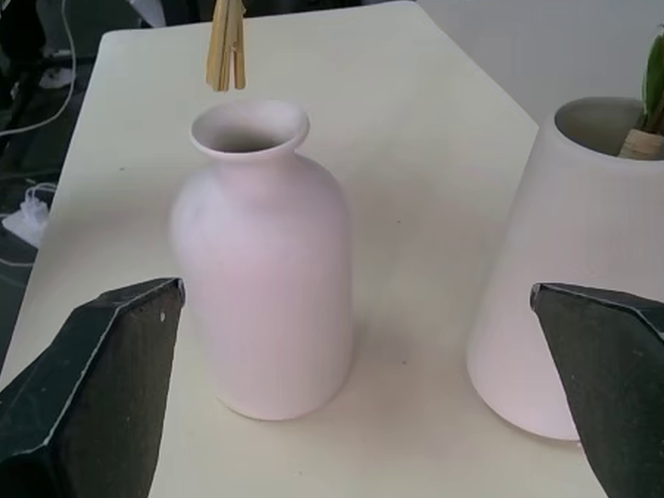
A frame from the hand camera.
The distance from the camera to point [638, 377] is 8 centimeters.
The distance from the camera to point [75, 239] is 39 centimeters.
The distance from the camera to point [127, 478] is 7 centimeters.
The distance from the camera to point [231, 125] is 23 centimeters.
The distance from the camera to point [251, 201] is 21 centimeters.
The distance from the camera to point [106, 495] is 7 centimeters.
